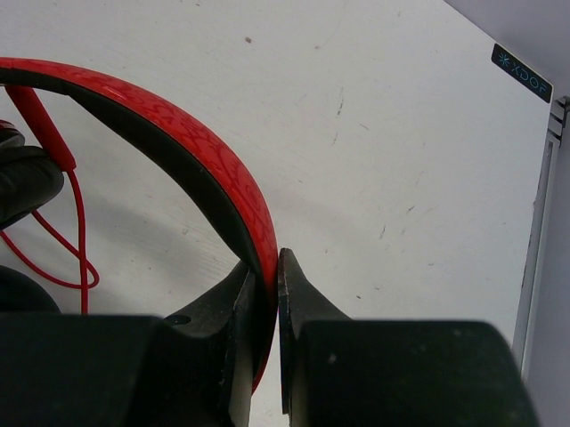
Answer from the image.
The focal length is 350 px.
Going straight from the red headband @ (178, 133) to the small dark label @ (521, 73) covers 0.538 m.
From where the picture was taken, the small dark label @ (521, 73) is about 0.469 m away.
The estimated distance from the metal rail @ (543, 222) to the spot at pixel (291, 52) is 0.380 m.
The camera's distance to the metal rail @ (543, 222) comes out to 0.443 m.
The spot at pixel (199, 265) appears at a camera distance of 0.281 m.
